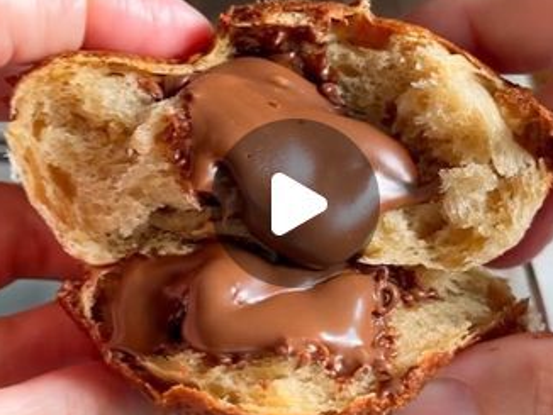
How far does the baked bun located at (156, 214) lie from the point of view of this shot, in centimeters?
approx. 26.5 cm

What's the camera depth reading for the molten chocolate located at (250, 309), in centimeters?
approx. 24.7 cm

How far away from the viewer does the spot at pixel (321, 100) sit, in centimeters?
approx. 26.0 cm

The molten chocolate located at (250, 309) is how far from the baked bun located at (156, 214), in centimeters?
approx. 2.8 cm

Work out how far the spot at pixel (375, 151) is from the camera's viewpoint. I need it in centimeters.
approx. 25.6 cm

how far between the spot at pixel (446, 260) and the spot at pixel (477, 292)
I need it in centimeters.
approx. 1.4 cm

